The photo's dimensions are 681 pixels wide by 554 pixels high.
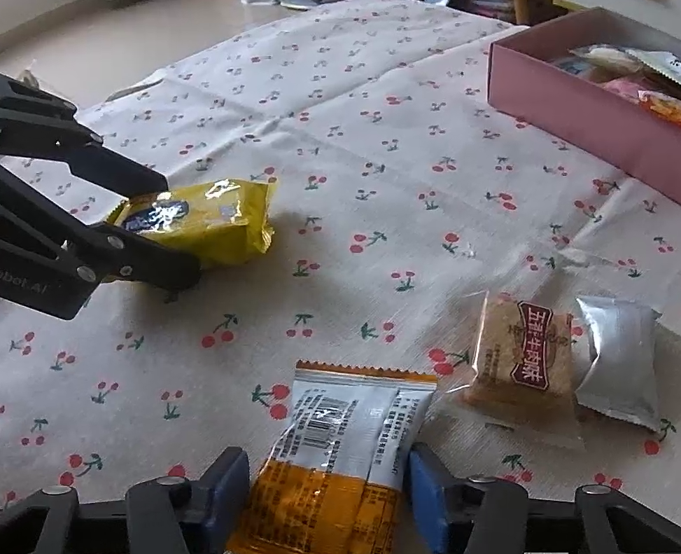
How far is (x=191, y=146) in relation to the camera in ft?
1.07

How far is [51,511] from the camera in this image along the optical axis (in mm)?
72

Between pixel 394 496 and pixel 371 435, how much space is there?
0.02m

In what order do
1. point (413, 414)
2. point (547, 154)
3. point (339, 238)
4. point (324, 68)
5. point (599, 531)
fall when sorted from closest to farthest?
point (599, 531) → point (413, 414) → point (339, 238) → point (547, 154) → point (324, 68)

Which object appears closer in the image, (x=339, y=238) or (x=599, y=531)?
(x=599, y=531)

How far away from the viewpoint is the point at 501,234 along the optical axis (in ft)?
0.79

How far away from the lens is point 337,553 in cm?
11.6

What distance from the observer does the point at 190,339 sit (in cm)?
20.7

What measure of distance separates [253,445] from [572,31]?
15.43 inches

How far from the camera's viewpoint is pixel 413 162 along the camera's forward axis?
0.29 m

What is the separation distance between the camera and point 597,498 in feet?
0.27

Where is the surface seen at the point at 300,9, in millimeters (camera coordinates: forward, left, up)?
(1622, 130, 919)

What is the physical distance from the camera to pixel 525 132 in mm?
309

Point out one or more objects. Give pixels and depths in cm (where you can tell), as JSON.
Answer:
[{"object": "silver packet", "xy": [616, 358], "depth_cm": 17.2}, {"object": "clear-wrapped cracker packet", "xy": [522, 365]}]

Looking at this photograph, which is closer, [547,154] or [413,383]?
[413,383]

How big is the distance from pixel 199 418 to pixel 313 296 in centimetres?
7.0

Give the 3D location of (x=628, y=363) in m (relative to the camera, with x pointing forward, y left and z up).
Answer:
(0.171, -0.107, -0.030)

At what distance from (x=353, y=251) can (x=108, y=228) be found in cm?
10.8
